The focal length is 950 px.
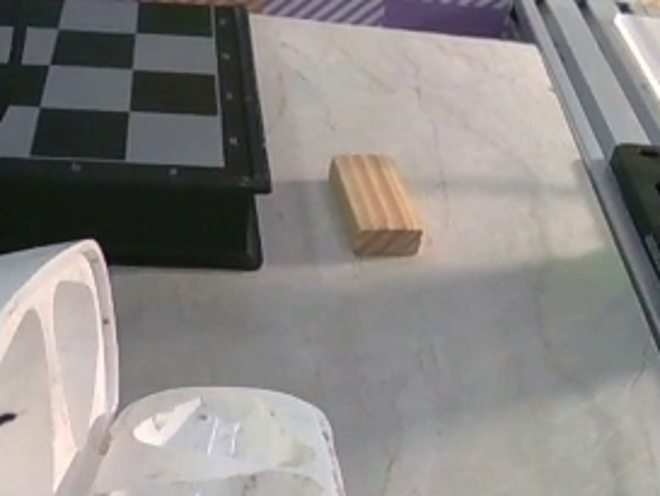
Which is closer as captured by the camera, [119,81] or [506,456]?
[506,456]

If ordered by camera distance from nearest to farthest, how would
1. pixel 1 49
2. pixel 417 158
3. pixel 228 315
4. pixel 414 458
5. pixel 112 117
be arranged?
pixel 414 458
pixel 228 315
pixel 112 117
pixel 1 49
pixel 417 158

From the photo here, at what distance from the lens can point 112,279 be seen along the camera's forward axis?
0.387 metres

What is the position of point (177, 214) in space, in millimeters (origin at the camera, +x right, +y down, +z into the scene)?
(-63, -14, 385)

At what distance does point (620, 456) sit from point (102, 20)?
321mm

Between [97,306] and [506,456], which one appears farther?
[506,456]

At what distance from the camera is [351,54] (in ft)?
1.919

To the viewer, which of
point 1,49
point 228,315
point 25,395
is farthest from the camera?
point 1,49

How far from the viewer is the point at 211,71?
1.498 ft

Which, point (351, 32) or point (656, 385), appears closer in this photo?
point (656, 385)

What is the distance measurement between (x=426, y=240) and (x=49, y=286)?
0.373m

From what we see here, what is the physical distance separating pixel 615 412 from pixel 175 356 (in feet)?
0.546

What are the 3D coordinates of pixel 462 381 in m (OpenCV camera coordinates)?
(0.050, 0.051, 0.372)

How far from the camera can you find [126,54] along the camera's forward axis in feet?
1.506

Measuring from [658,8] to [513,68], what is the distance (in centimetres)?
17.4

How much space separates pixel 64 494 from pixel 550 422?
1.027ft

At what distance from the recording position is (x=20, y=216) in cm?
37.6

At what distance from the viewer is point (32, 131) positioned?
1.282 feet

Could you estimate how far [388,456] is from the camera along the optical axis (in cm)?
33.6

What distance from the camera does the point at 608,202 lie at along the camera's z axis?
0.490 m

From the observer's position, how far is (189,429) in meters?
0.078

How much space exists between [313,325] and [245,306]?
0.028 m

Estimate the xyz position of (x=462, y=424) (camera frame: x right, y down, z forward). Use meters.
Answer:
(0.047, 0.064, 0.354)
